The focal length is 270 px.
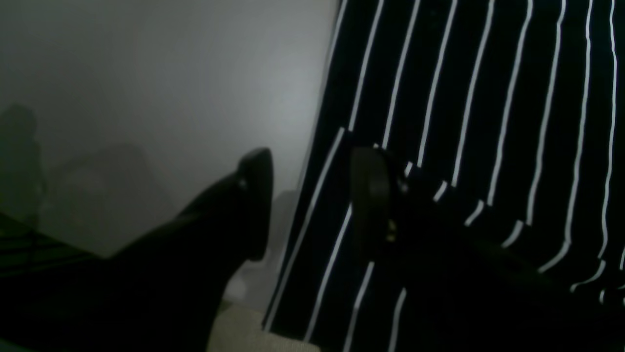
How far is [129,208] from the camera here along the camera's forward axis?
0.19 m

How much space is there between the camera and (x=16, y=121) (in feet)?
0.65

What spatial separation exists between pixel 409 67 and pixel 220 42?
0.466 ft

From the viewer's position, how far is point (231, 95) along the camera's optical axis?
0.20 m

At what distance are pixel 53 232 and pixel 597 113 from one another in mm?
416

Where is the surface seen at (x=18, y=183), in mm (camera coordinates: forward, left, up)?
(196, 226, -4)

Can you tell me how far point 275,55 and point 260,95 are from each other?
0.103ft

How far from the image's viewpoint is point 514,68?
0.20 m

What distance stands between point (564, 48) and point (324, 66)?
0.19m

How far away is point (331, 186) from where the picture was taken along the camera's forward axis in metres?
0.19

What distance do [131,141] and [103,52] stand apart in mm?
73

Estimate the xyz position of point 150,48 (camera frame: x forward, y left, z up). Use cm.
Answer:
(19.8, 12.6, 9.8)

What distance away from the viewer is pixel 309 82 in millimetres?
195

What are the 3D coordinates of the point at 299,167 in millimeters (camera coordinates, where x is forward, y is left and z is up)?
(195, 14, 8)

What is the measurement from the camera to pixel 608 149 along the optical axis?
0.636 ft

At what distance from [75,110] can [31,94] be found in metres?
0.04

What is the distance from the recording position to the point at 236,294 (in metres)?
0.20

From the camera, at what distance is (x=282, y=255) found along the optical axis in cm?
19.3
